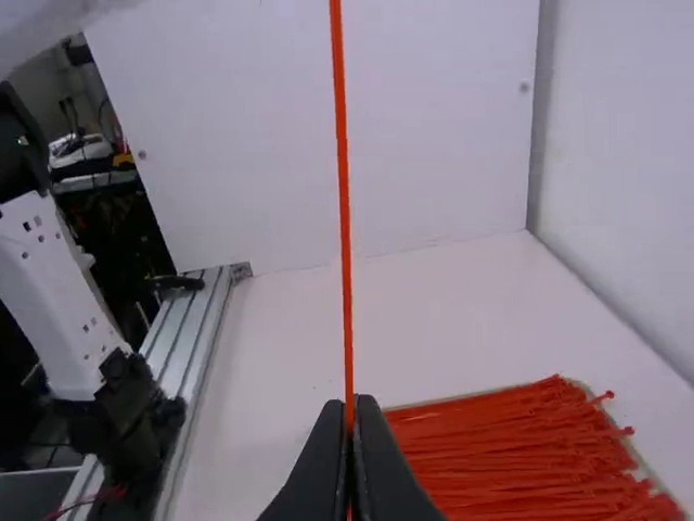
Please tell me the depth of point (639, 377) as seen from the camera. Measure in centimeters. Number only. 56.5
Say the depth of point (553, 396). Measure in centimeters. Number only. 54.0
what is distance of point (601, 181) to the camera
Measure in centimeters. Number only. 69.0
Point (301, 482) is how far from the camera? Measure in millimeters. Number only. 60
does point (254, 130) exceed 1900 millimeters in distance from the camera nope
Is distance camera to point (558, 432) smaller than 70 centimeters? yep
